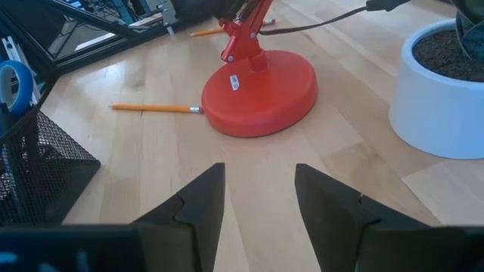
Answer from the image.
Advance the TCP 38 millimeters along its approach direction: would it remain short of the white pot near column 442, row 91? yep
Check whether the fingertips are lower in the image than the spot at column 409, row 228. Nope.
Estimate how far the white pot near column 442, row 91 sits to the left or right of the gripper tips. Roughly 5.0 inches right for the white pot near column 442, row 91.
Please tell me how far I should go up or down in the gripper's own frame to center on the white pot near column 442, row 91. The up/down offset of the white pot near column 442, row 91 from the tool axis, in the tool frame, is 1.0 inches up.
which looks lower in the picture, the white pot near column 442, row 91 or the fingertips In the picture, the fingertips appear lower than the white pot near column 442, row 91.
